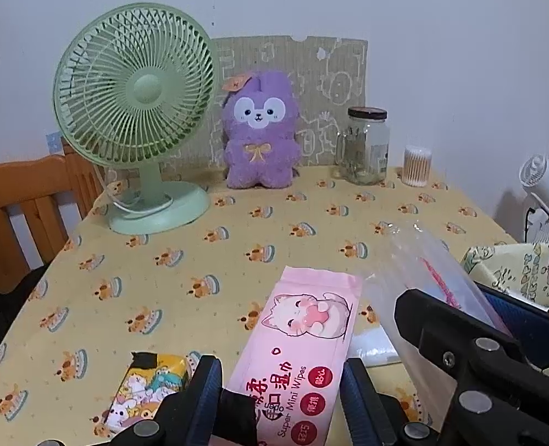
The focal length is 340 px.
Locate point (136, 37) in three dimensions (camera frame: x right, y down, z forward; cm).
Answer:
(-16.3, -22.9, 33.9)

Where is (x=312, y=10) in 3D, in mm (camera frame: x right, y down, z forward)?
(72, -429, 577)

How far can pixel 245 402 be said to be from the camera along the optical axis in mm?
103

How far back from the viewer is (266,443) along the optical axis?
95 millimetres

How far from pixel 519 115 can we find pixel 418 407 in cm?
84.0

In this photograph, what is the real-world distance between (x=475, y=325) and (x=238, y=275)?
31.7cm

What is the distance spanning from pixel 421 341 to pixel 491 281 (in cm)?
14.7

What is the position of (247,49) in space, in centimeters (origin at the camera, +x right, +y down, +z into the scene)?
(-5.2, -34.4, 60.3)

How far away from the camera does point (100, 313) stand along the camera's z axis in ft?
1.068

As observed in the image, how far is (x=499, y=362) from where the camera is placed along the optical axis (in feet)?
0.200

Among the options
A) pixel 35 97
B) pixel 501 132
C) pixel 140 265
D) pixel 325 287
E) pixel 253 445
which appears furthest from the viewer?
pixel 501 132

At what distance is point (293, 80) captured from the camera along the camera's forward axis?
0.642 meters

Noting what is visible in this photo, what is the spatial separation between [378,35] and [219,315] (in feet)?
2.052

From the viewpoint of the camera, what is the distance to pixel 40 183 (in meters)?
0.628

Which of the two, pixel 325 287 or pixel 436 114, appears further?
pixel 436 114

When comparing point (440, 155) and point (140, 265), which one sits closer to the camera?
point (140, 265)

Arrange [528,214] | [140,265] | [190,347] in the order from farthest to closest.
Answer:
[528,214], [140,265], [190,347]

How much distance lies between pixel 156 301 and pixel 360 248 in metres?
0.256

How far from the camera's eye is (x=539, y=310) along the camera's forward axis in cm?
8.9

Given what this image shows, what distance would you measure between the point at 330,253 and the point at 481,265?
0.219 m

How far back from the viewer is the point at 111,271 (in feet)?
1.295

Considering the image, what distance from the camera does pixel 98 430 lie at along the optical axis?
0.660 feet
